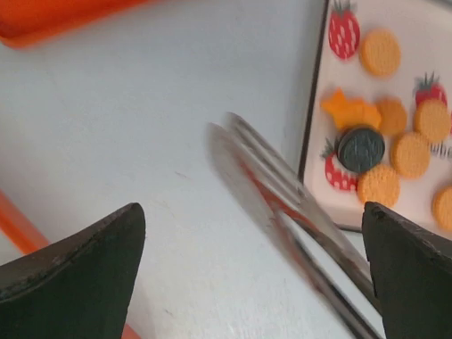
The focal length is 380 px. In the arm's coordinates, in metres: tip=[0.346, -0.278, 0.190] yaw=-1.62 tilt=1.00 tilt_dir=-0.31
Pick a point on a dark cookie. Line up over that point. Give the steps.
Dark cookie: pixel (361, 148)
Spot straight below the gripper: (171, 201)
Error right in the picture ≈ 0.170 m
Error up in the picture ≈ 0.048 m
Picture right, in the arm's axes = (cos(yaw), sin(yaw)) = (cos(-1.62), sin(-1.62)) = (-0.049, -0.999)
Picture up, in the arm's axes = (-sin(yaw), cos(yaw)) = (0.999, -0.049)
Move = error right · picture right + error up · picture up = 0.170 · (-0.049, -0.999) + 0.048 · (0.999, -0.049) = (0.040, -0.172) m
New position = tip + move = (0.346, -0.278) + (0.040, -0.172) = (0.386, -0.450) m
Length of the move = √(0.040² + (-0.172)²) = 0.177 m
Lined up already (within 0.02 m)? 0.177 ≥ 0.02, so no
